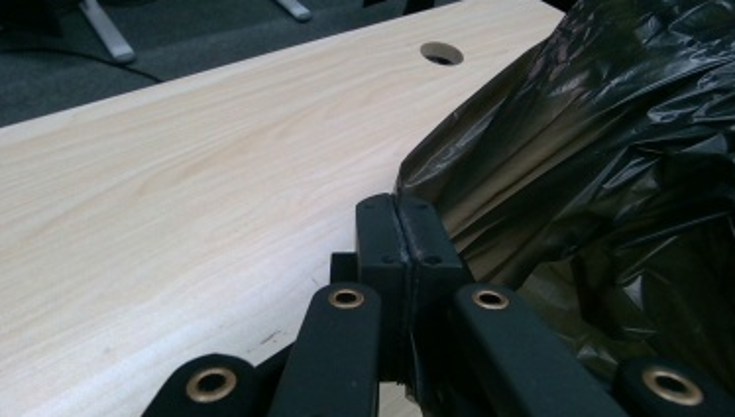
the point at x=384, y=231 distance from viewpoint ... 9.2 cm.
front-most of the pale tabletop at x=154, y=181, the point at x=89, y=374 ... The point at x=89, y=374.
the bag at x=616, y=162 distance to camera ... 11.1 cm.
